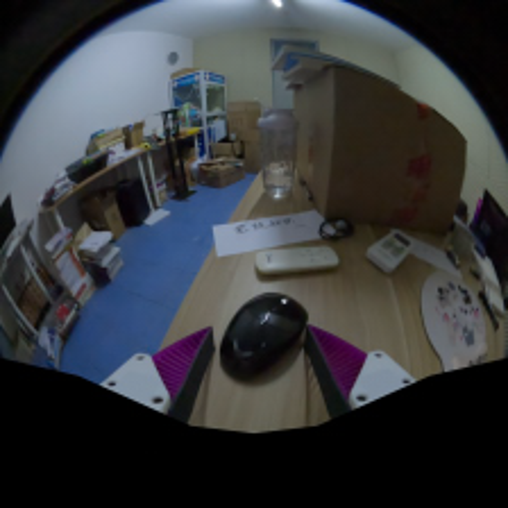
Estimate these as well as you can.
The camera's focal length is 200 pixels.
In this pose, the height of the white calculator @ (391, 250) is 18 mm.
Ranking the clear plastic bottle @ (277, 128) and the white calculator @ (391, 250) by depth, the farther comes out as the clear plastic bottle.
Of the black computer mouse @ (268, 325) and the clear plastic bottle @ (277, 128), the clear plastic bottle is taller.
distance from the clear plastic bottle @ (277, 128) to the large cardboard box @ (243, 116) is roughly 2880 mm
